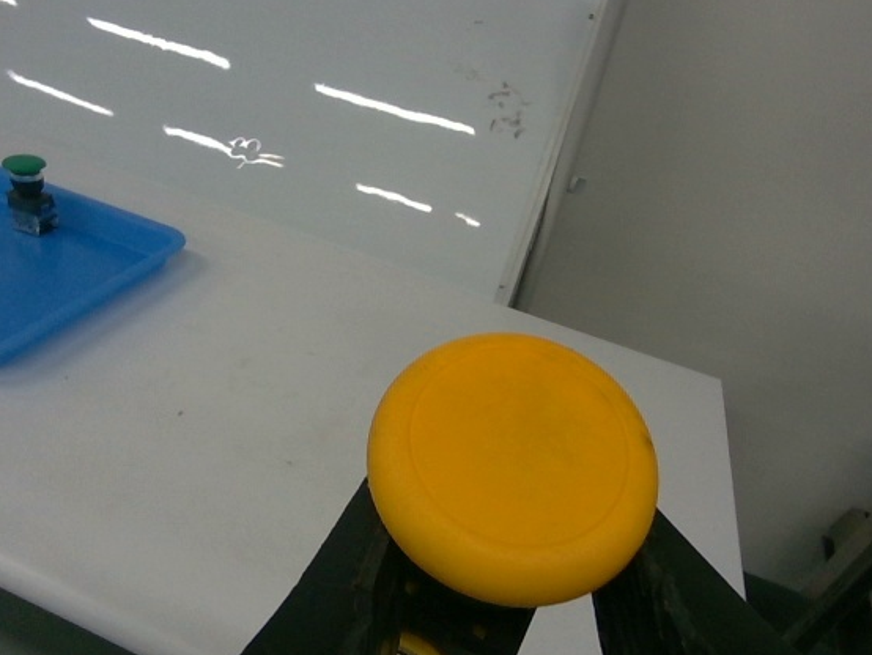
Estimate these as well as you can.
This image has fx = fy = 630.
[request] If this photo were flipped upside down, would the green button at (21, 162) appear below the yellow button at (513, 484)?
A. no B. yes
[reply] B
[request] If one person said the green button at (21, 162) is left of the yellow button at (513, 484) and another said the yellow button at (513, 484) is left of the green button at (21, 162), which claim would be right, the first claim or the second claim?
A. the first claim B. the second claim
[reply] A
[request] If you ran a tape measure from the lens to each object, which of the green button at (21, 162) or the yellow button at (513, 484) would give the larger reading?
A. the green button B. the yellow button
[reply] A
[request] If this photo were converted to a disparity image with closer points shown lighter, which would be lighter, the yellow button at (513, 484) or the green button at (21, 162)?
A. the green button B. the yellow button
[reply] B
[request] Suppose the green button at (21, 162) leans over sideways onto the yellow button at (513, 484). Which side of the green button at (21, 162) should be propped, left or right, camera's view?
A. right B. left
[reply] A
